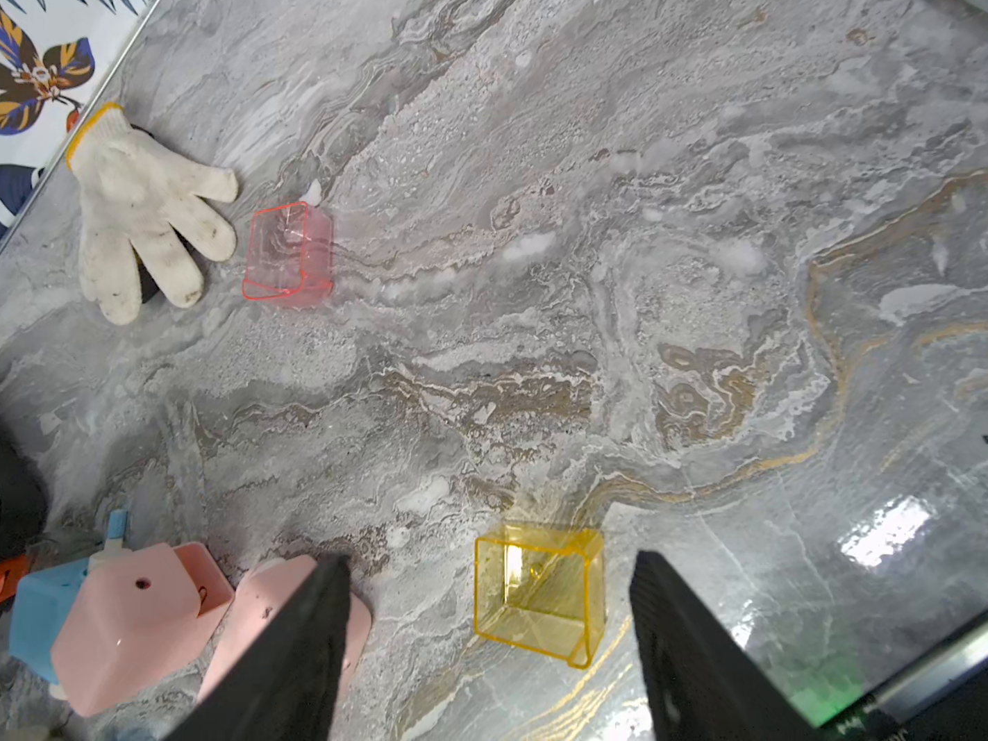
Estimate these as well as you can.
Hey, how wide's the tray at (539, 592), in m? 0.07
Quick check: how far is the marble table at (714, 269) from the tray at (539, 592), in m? 0.19
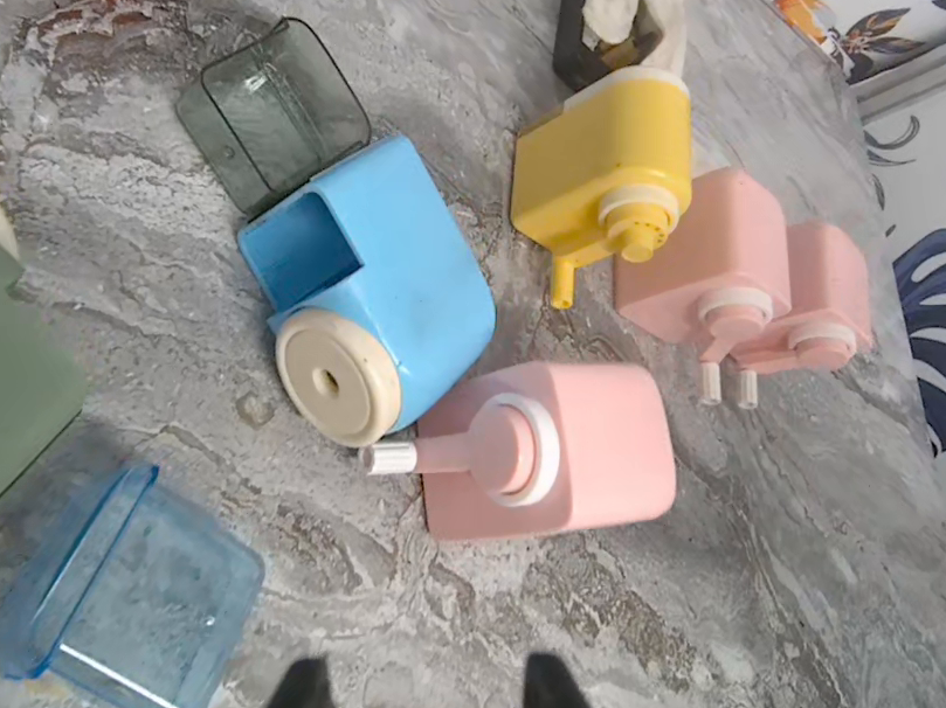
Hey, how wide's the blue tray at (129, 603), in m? 0.06
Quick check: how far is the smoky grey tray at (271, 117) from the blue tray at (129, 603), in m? 0.16
